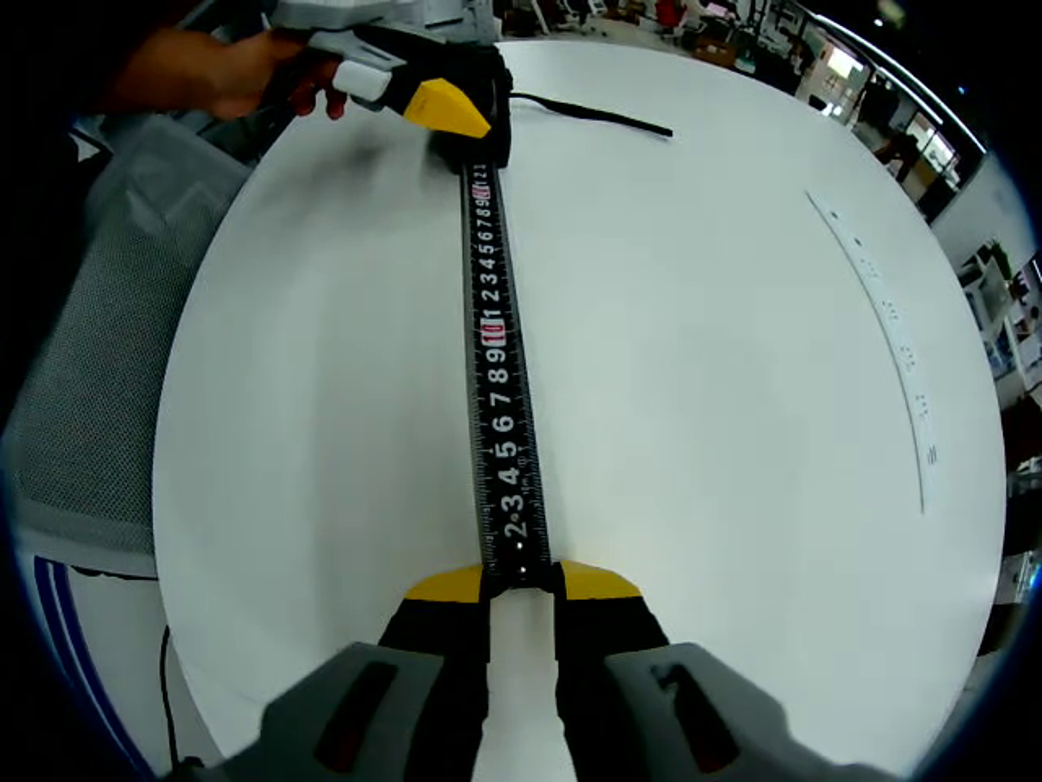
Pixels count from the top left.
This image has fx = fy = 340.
**Question:** What's the grasp width for the tape measure at pixel [508, 487], in centimetres?
**Answer:** 2.1 cm

**Question:** How far does the tape measure at pixel [508, 487] lie from the point of view of this shot, in centimetres?
**Answer:** 11.2 cm

